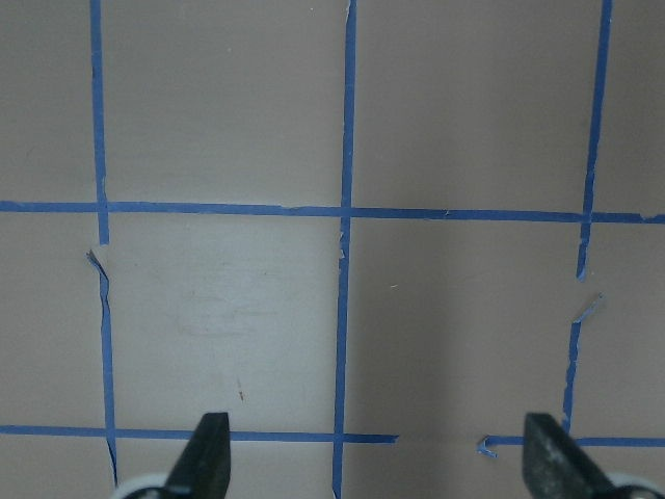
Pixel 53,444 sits fifty-one centimetres from the camera.
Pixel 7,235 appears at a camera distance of forty-eight centimetres.
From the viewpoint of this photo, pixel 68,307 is forty-nine centimetres away.
